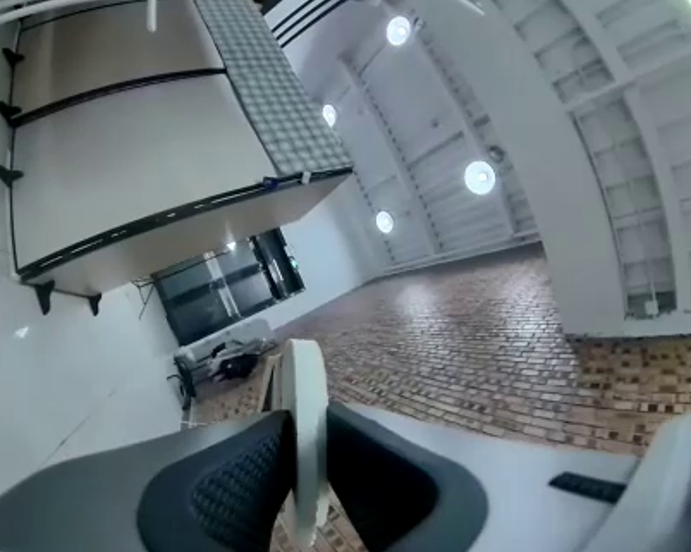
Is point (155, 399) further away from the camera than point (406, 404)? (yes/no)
Yes

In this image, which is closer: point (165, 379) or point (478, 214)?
Point (165, 379)

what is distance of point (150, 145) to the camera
95 cm

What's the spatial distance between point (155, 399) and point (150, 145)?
210 cm

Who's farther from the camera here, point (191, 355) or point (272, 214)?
Point (191, 355)

